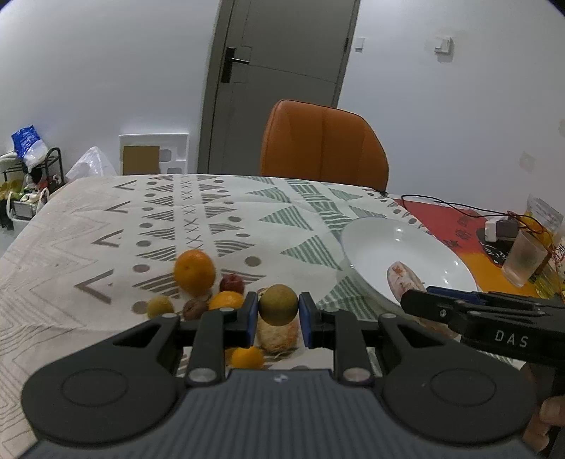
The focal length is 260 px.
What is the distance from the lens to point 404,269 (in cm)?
20.7

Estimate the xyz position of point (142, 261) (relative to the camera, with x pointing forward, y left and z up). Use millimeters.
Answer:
(260, 151, -28)

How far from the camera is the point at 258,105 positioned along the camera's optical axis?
5.044ft

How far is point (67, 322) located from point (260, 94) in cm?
165.4

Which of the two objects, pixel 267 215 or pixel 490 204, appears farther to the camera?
pixel 490 204

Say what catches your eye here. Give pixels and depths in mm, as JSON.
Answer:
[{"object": "green fruit", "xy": [278, 304], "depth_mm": 140}]

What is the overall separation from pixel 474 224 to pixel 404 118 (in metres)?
0.73

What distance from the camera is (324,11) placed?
125.4cm

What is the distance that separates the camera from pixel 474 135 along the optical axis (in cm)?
75.7

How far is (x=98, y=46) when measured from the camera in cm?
98.5

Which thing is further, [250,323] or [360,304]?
[360,304]

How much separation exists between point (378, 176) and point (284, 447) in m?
0.92

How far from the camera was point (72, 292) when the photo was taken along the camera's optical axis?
199 millimetres

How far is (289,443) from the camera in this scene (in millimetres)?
38

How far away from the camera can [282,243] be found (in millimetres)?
345

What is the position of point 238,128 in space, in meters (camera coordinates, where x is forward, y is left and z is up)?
(1.590, 0.271, 0.694)

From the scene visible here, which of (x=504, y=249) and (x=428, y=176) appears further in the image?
(x=428, y=176)

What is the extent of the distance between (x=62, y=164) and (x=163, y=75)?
0.92 metres
